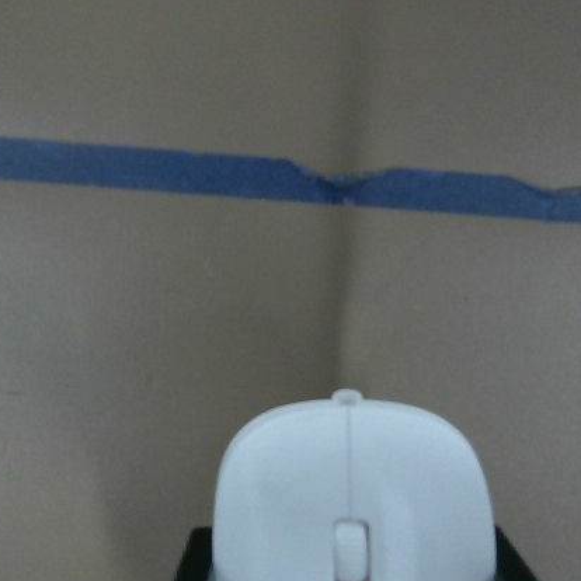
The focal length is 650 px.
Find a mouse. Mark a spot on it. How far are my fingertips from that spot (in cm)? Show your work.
Where the fingertips would meet: pixel (345, 563), depth: about 16.0 cm
Mouse: pixel (350, 536), depth: about 12.3 cm
Ahead = object depth - fingertip depth = 12.3 - 16.0 = -3.7 cm
Right of the fingertips: about -0.2 cm
Down from the fingertips: about -1.9 cm
Total distance = sqrt(ahead^2 + right^2 + down^2) = sqrt((-3.7)^2 + (-0.2)^2 + (-1.9)^2) = 4.2 cm
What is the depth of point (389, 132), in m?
0.154
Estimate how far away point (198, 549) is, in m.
0.140
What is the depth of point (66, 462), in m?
0.179
